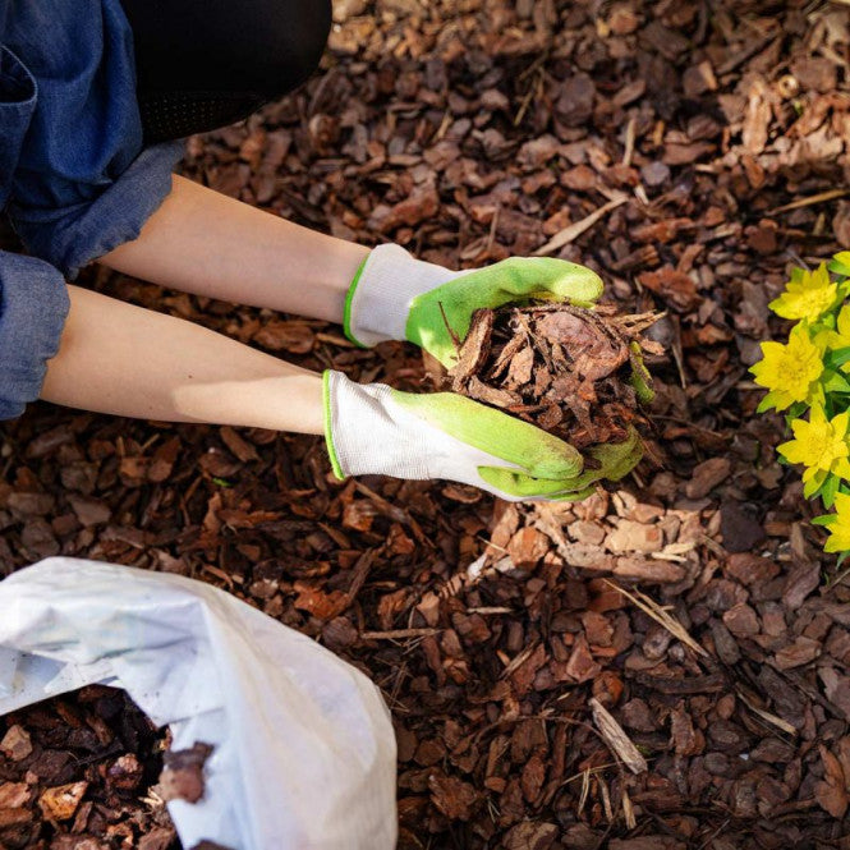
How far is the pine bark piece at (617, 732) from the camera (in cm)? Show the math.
Edges: (588, 702), (642, 773)
Physical size ≈ 6.5 cm
Apparent size = √((642 - 588)² + (773 - 702)²) = 89 px
Focal length ≈ 1540 px
Depth = focal length × physical size / apparent size = 1540 × 6.5 / 89 = 112.5 cm
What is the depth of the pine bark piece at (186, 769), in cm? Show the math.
Edges: (194, 743), (194, 804)
Physical size ≈ 4.0 cm
Apparent size = 804 - 743 = 61 px
Depth = focal length × physical size / apparent size = 1540 × 4.0 / 61 = 101.0 cm
